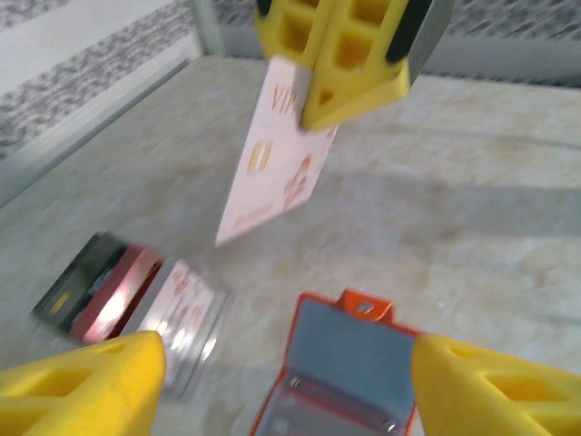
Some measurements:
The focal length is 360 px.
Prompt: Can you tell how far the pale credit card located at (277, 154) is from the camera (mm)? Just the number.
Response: 116

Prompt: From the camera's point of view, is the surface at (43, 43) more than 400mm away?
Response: yes

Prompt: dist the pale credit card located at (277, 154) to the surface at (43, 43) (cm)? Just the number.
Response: 58.0

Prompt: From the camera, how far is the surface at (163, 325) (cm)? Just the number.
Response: 28.5

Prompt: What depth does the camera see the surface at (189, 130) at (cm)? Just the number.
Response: 56.0

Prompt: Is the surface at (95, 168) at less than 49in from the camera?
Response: yes

